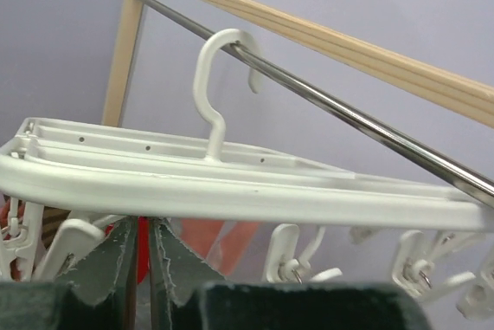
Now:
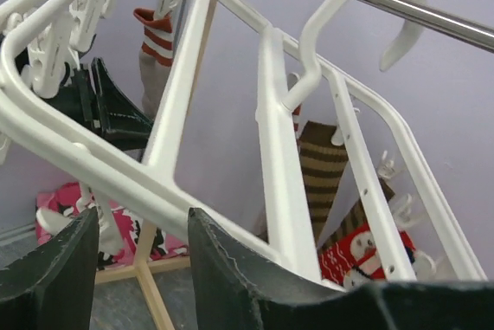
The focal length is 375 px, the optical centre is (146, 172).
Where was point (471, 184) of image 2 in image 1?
hidden
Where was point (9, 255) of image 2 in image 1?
out of view
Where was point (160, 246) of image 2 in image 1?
hidden
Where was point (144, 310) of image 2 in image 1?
hidden
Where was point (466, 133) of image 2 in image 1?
[339, 157]
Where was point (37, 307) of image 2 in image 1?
on the gripper
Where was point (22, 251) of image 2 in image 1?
out of view
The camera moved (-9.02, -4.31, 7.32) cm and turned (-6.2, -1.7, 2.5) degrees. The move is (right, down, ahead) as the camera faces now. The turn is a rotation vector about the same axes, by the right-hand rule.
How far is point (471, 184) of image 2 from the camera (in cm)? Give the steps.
Match in image 1: hidden, so can't triangulate
Depth by eye ≈ 43.1 cm
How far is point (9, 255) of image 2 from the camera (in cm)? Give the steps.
Match in image 1: out of view, so can't triangulate
Depth by eye ≈ 70.3 cm
